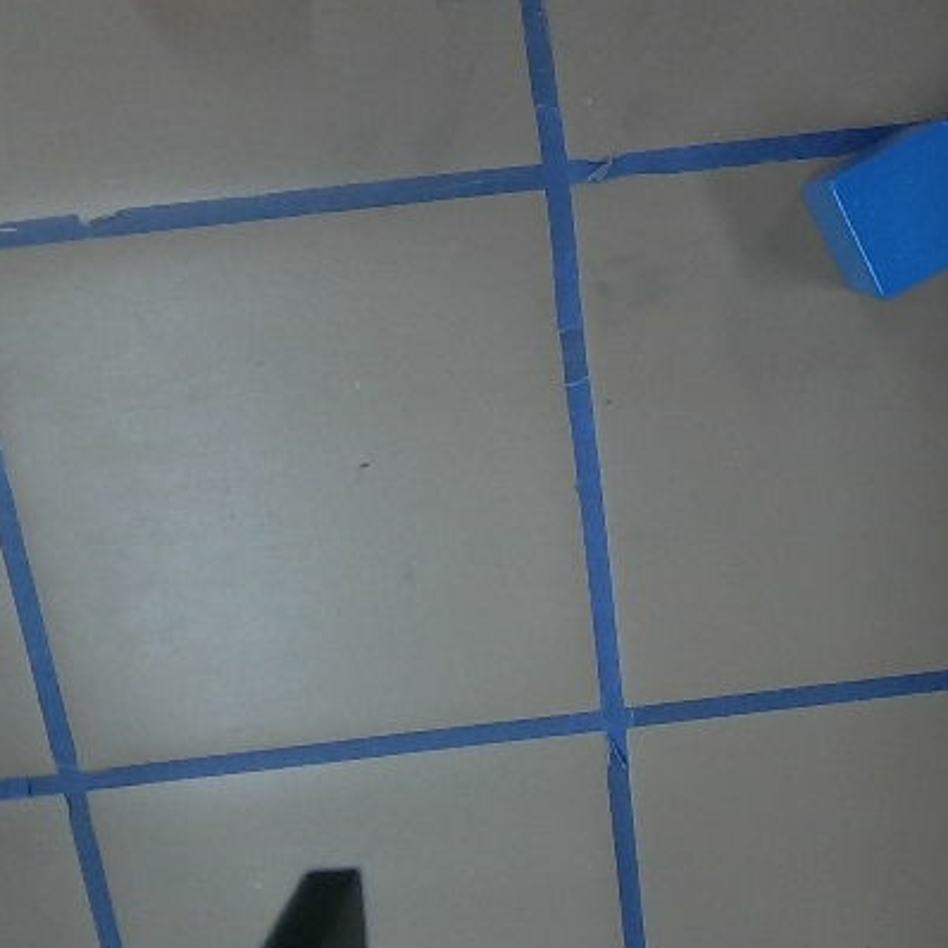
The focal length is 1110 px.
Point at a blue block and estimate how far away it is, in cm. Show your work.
Pixel: (901, 215)
Opposite edges: (871, 151), (935, 273)
Size in the image = √((935 - 871)² + (273 - 151)²) = 138 px
True size ≈ 5.1 cm
Distance from the camera = focal length × true size / size in the image = 1110 × 5.1 / 138 = 41.0 cm
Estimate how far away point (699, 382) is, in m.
0.47
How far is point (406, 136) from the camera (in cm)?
43.8
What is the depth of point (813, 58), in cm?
43.8
